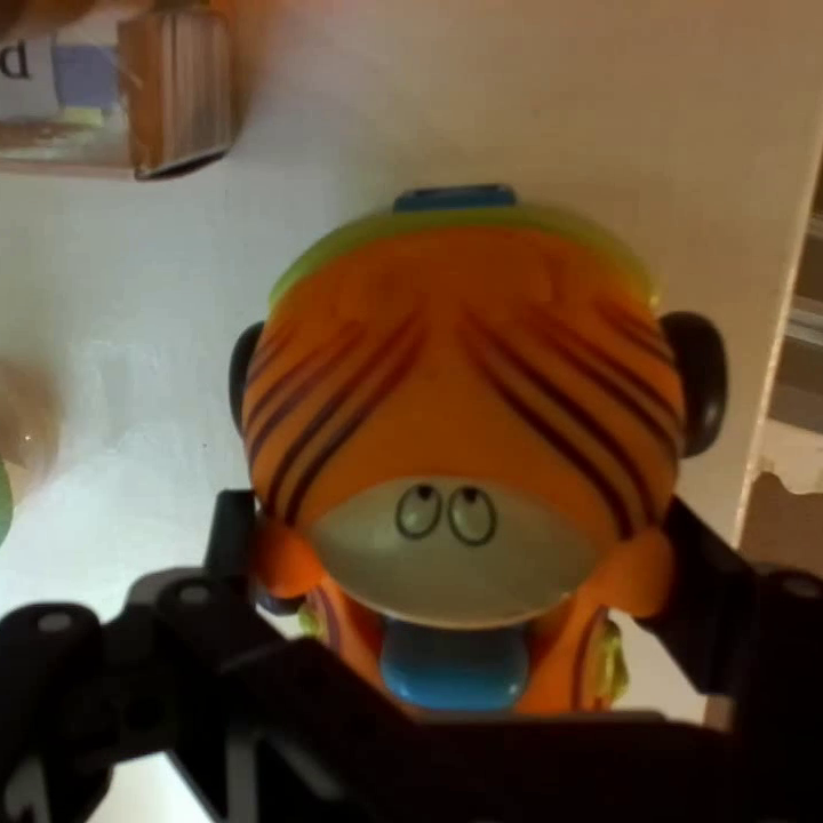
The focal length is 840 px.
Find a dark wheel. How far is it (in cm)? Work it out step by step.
Pixel: (700, 383)
Opposite edges: (688, 312), (711, 446)
Size in pixels = sqrt((711 - 688)^2 + (446 - 312)^2) = 136 px
Real size: about 2.6 cm
Distance = focal length * real size / size in pixels = 840 * 2.6 / 136 = 16.1 cm
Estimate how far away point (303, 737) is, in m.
0.085
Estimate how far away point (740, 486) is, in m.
0.205
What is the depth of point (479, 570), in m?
0.133
